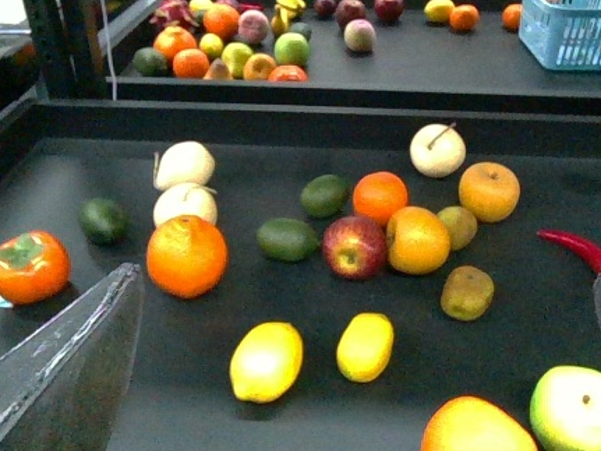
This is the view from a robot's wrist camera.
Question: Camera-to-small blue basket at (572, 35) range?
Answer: About 1.313 m.

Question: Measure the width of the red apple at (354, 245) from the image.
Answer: About 0.079 m.

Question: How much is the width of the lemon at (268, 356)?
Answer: Approximately 0.071 m.

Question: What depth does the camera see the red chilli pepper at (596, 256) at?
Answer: About 0.716 m.

